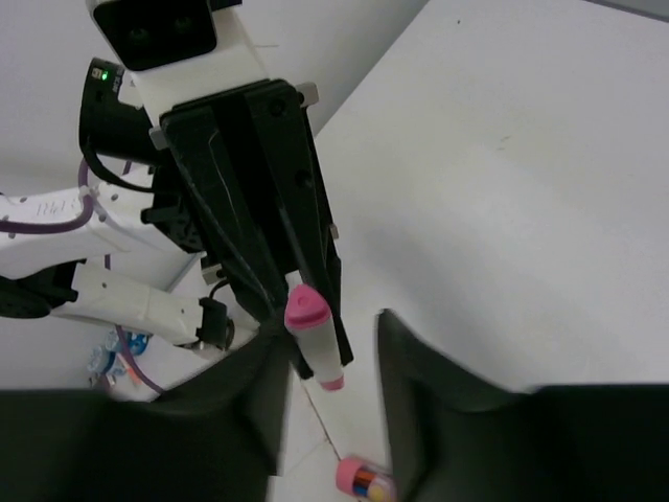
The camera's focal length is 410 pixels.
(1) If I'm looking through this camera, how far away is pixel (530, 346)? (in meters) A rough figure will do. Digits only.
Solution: 0.47
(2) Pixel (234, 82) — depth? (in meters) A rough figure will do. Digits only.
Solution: 0.19
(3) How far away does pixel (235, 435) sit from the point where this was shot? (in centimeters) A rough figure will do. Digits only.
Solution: 7
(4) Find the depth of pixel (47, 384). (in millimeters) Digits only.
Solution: 1009
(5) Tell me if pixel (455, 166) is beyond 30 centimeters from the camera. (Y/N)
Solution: Y.
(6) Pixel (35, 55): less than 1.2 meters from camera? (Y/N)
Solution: Y.
